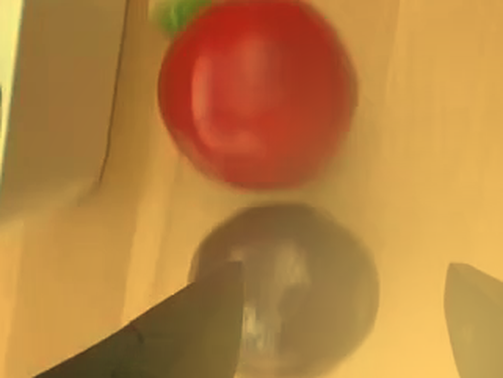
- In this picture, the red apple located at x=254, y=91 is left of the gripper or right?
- Left
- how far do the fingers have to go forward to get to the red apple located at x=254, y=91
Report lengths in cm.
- 5.9 cm
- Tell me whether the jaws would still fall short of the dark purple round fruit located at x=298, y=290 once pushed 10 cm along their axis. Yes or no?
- No
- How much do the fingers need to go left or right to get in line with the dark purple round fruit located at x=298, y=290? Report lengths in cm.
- Left 1.2 cm
